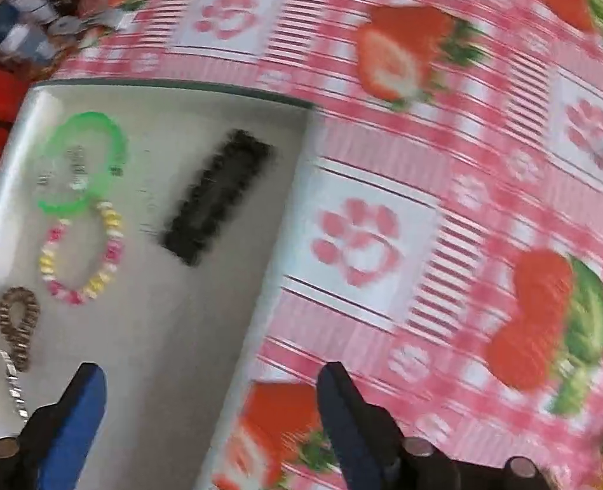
**depth of the surface at <99, 143>**
9.1 inches

**Which is closer to where the photo was taken from, the surface at <112, 132> or the surface at <370, 474>?**
the surface at <370, 474>

**please estimate depth for the surface at <467, 25>**
8.3 inches

**Is the surface at <419, 104> more than 10 inches from where the picture was taken?**
no

